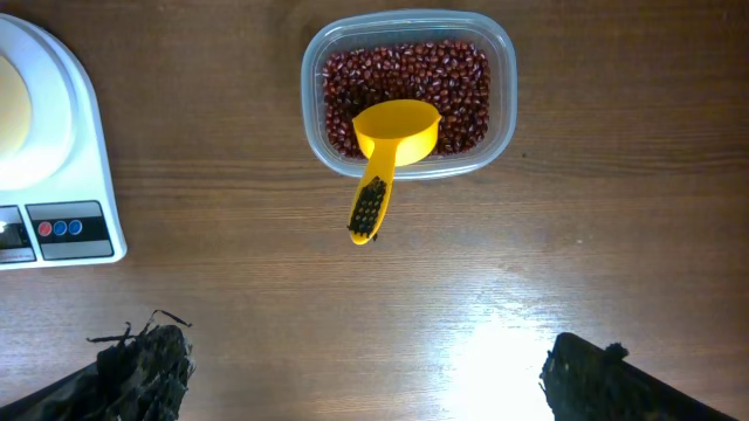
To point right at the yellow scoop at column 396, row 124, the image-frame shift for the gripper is up.
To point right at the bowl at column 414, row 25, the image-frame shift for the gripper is up.
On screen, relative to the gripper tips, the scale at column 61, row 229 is higher.
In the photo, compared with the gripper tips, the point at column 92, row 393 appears lower.
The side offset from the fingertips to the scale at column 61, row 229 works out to 29.0 centimeters left.
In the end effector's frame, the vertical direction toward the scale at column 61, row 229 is down.
